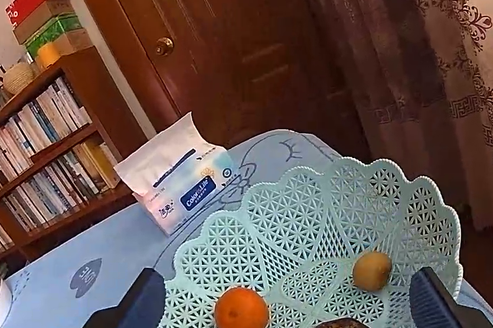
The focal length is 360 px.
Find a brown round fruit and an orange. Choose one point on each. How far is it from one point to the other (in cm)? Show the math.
Brown round fruit: pixel (371, 268), depth ≈ 23.4 cm
Orange: pixel (240, 313), depth ≈ 23.8 cm
Offset in the image plane ≈ 9.5 cm
Depth offset = 23.8 - 23.4 = 0.4 cm
Total distance = √(offset in the image plane² + depth offset²) = √(9.5² + 0.4²) = 9.5 cm
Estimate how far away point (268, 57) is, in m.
1.292
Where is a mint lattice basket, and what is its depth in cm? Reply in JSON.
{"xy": [293, 242], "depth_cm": 30.6}
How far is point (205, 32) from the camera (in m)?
1.243
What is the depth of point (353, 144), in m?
1.431
